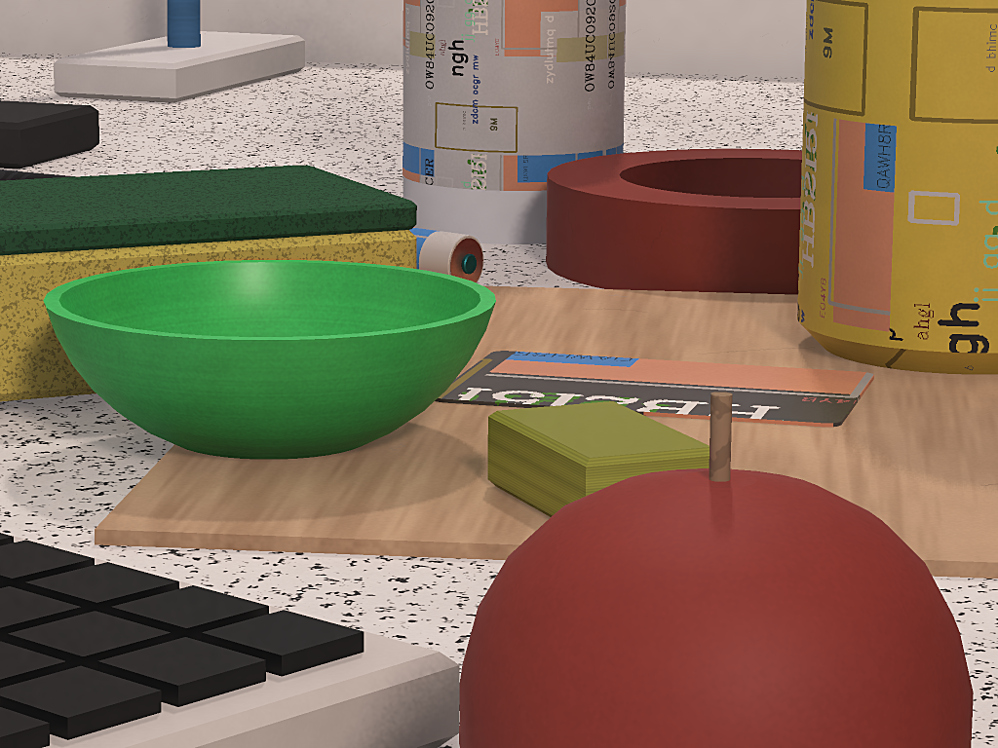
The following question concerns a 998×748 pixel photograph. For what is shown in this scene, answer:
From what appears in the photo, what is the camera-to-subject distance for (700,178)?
0.877 metres

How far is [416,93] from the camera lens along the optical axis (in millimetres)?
885

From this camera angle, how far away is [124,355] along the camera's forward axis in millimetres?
587

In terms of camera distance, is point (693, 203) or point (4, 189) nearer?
point (4, 189)

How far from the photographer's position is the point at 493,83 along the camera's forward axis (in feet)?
2.851

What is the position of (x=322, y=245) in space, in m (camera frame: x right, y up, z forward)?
(-0.038, 0.027, 0.678)

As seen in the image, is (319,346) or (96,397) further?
(96,397)

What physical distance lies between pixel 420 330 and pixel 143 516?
0.212ft

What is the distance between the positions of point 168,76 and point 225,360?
627 millimetres

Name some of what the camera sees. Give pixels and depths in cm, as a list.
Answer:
- bowl (270, 374): 58.1 cm
- block (581, 451): 55.1 cm

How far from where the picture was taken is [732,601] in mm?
347

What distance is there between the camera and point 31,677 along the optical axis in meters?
0.422

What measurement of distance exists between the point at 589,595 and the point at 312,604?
17.1cm

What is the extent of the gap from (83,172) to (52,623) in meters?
0.577

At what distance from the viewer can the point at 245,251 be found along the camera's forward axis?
670 millimetres

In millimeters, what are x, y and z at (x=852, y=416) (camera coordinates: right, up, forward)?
(73, -9, 650)

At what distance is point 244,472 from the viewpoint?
59.6 cm

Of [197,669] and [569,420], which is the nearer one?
[197,669]
